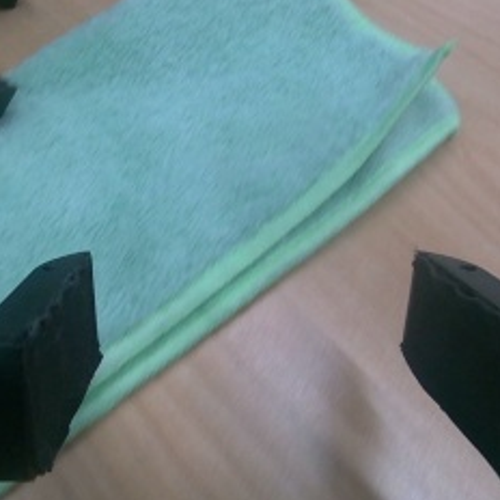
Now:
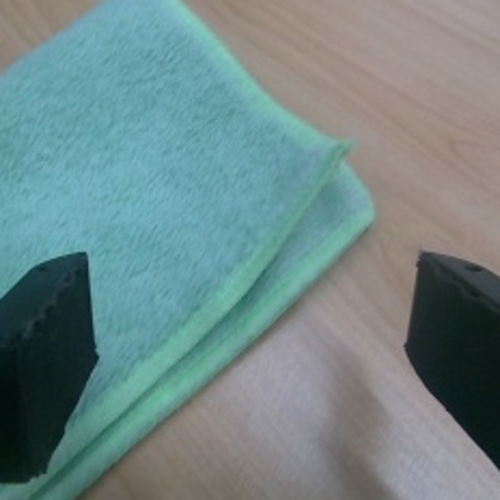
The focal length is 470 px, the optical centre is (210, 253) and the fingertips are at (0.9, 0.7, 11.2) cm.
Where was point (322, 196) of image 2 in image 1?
[417, 100]
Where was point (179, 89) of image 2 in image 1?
[289, 11]
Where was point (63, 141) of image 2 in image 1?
[185, 51]
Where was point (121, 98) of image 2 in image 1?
[238, 17]
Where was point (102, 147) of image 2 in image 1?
[220, 58]
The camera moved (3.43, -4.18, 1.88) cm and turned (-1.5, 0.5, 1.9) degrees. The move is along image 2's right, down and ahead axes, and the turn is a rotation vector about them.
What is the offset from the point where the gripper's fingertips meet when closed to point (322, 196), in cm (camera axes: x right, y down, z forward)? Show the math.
Match in image 1: (417, 100)
Lens distortion: small
With the camera's turn undone = (417, 100) rotated by (1.5, -0.5, -1.9) degrees = (409, 80)
Parallax in y = 80 - 196 = -116 px
Pixels from centre = 80 - 253 = -173 px
Depth = (focal length * move down - pixels from centre * move ahead) / parallax = (470 * (-4.18) - (-173) * 1.88) / (-116) = (-1964.6 - (-325.24)) / (-116) = -1639.36 / (-116) = 14.1 cm
Right of the camera = (x - centre x) * depth / focal length = (322 - 210) * 14.1 / 470 = 3.4 cm
Down from the camera = (y - centre y) * depth / focal length = (196 - 253) * 14.1 / 470 = -1.7 cm
From the fingertips = (right, down, depth) - fingertips = (3.4, -1.7, 14.1) - (0.9, 0.7, 11.2) = (2.5, -2.4, 2.9) cm
Between the fingers? no
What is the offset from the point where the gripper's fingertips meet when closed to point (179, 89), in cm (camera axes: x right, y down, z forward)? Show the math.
Match in image 1: (289, 11)
Lens distortion: small
With the camera's turn undone = (289, 11) rotated by (1.5, -0.5, -1.9) degrees = (278, -7)
Parallax in x = 278 - 179 = 99 px
Pixels from centre = 278 - 210 = 68 px
Depth = (focal length * move right - pixels from centre * move ahead) / parallax = (470 * 3.43 - 68 * 1.88) / 99 = (1612.1 - 127.84) / 99 = 1484.26 / 99 = 15.0 cm
Right of the camera = (x - centre x) * depth / focal length = (179 - 210) * 15.0 / 470 = -1.0 cm
Down from the camera = (y - centre y) * depth / focal length = (89 - 253) * 15.0 / 470 = -5.2 cm
From the fingertips = (right, down, depth) - fingertips = (-1.0, -5.2, 15.0) - (0.9, 0.7, 11.2) = (-1.9, -5.9, 3.8) cm
Between the fingers? no
